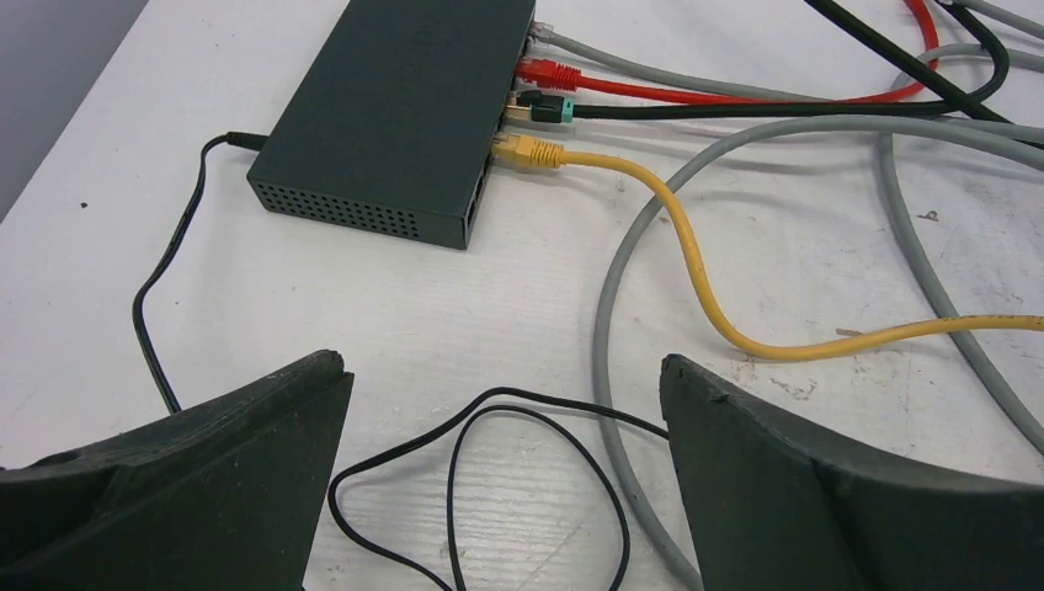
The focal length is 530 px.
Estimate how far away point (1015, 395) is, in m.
0.223
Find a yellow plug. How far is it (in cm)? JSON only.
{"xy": [534, 153], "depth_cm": 25.6}
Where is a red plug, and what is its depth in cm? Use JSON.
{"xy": [546, 73], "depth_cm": 28.3}
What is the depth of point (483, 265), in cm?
24.5
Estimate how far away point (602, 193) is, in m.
0.269
